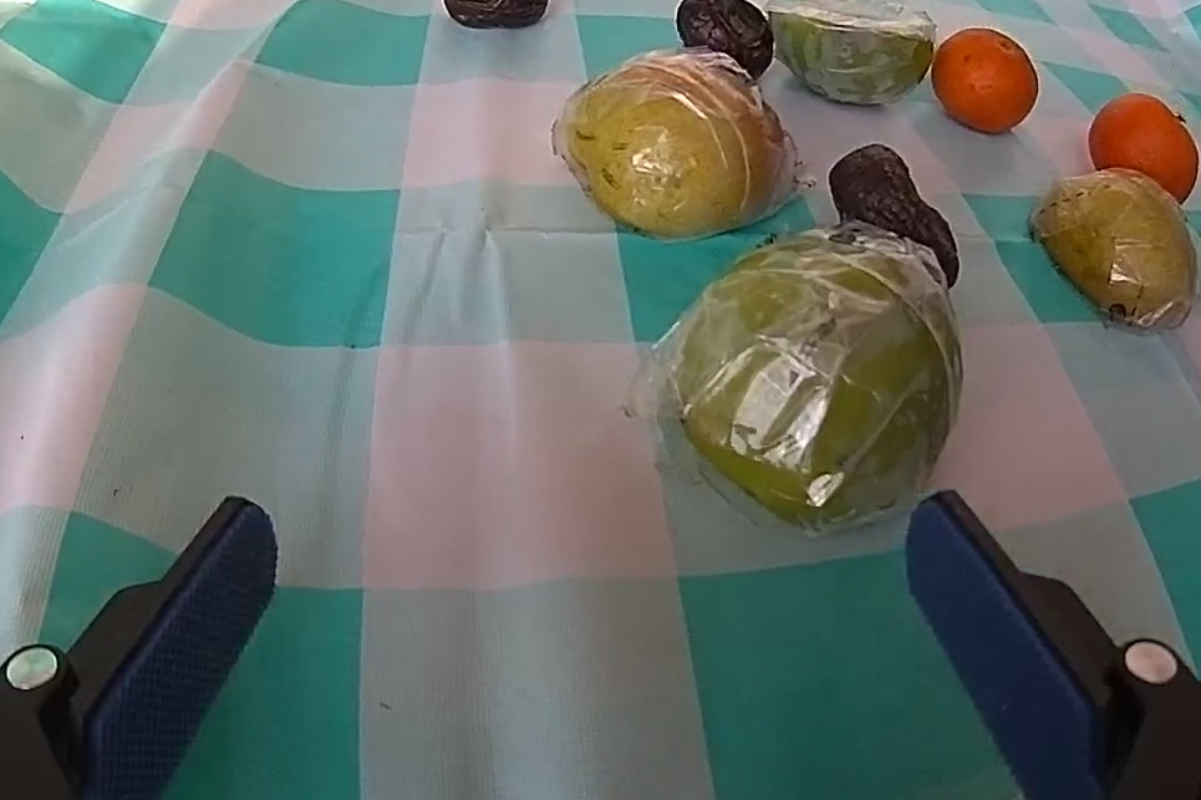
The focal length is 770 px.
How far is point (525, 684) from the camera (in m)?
0.115
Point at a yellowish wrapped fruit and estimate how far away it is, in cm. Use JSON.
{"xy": [673, 144], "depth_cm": 18.5}
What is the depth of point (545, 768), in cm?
10.5
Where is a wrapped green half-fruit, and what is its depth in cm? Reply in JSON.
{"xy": [850, 45], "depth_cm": 22.6}
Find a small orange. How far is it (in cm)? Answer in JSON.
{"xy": [985, 79], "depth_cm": 23.7}
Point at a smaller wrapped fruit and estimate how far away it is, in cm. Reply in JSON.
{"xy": [1115, 246], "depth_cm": 18.4}
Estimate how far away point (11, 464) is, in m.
0.115
